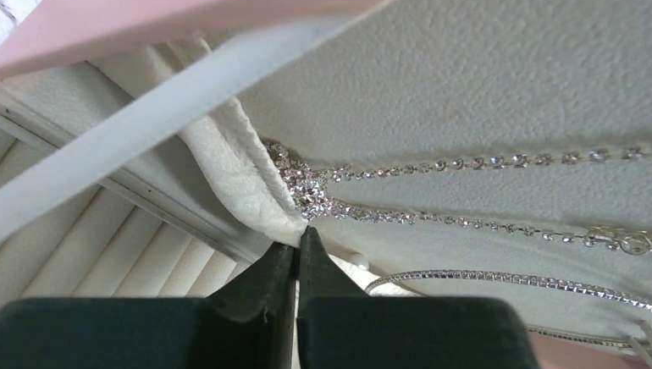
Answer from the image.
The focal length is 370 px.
- Which one's nearer, point 237,161 or point 356,234?
- point 237,161
- I need the depth offset of point 390,247 relative to point 30,188, please.
- 9.7 centimetres
- I need to know: is point 621,218 over 6.3 centimetres from the camera? Answer yes or no.
- yes
- Estimate the distance between the camera and point 258,144.
- 9.8 centimetres
- Estimate how far point 30,188 lies from point 258,144 in the physical scene.
- 5.0 centimetres
